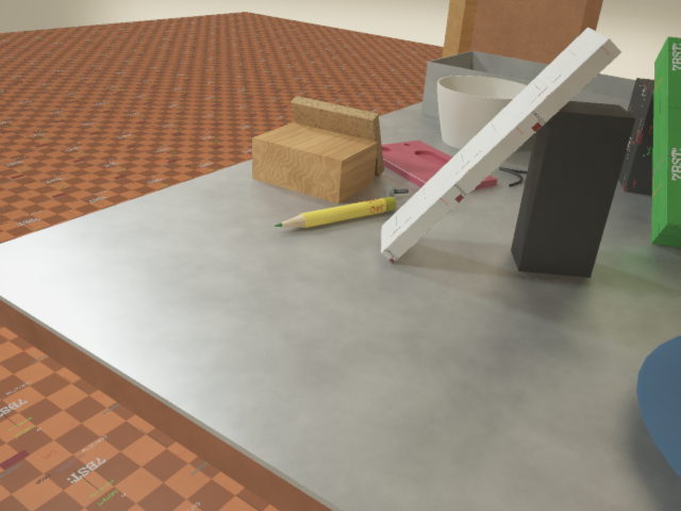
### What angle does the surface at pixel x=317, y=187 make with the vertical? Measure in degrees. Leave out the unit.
0

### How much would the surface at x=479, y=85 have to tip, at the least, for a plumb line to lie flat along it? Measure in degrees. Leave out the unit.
9

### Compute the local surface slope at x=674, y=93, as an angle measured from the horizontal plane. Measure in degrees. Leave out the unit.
39

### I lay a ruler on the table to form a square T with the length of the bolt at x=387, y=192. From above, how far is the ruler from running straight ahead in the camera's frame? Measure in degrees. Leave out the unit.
18

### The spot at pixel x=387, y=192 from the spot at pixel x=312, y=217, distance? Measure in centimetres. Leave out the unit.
12

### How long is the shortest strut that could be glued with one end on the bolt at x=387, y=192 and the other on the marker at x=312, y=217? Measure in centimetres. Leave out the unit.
2

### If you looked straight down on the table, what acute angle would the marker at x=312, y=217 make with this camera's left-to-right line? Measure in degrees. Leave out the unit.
32

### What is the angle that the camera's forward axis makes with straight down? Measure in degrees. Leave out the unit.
63

